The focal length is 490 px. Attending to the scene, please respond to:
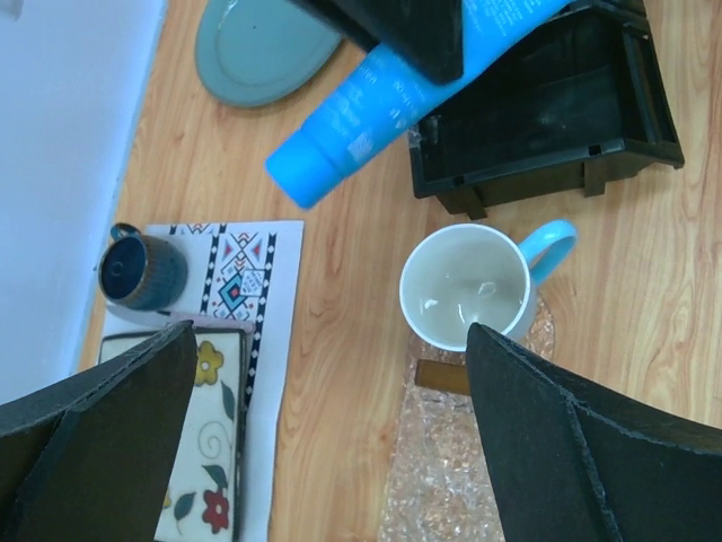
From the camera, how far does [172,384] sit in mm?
123

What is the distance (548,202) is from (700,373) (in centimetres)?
16.2

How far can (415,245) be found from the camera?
44.9cm

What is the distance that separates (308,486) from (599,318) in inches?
11.26

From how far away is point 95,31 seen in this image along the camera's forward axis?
61.3 centimetres

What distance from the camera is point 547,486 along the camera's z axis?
0.095m

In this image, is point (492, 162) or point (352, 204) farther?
point (352, 204)

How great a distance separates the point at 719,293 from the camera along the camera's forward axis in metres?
0.349

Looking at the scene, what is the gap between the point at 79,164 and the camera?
2.002 feet

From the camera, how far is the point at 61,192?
0.594 meters

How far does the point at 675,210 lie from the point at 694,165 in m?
0.036

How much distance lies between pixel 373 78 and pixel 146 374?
0.139 m

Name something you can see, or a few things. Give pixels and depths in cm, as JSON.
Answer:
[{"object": "mug", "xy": [467, 283], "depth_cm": 38.8}, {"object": "grey-green plate", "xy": [260, 46], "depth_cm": 57.1}]

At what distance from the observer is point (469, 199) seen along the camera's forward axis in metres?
0.378

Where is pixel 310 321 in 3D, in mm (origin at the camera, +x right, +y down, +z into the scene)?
(-50, 49, 476)

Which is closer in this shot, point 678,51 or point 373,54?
point 373,54

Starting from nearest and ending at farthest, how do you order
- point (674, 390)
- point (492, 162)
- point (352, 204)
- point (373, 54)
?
point (373, 54) → point (674, 390) → point (492, 162) → point (352, 204)

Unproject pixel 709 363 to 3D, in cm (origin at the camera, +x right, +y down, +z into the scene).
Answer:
(23.7, 6.3, 34.2)
